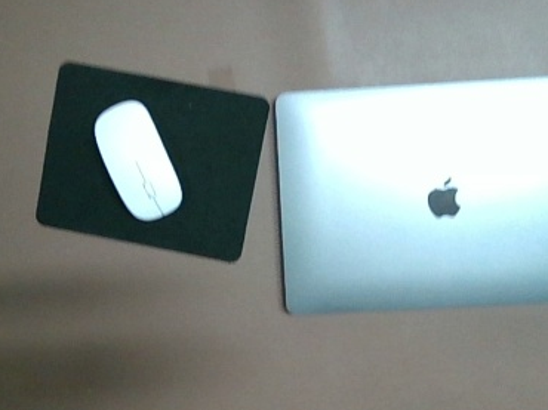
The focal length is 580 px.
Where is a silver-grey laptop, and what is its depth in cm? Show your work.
Location: (434, 196)
Opposite edges: (439, 84), (450, 304)
Apparent size = sqrt((450 - 439)**2 + (304 - 84)**2) = 220 px
Physical size ~ 20.8 cm
Distance from the camera = focal length * physical size / apparent size = 580 * 20.8 / 220 = 54.8 cm
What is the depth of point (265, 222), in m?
0.556
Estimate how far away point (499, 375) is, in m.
0.556
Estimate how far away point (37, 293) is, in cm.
57.4
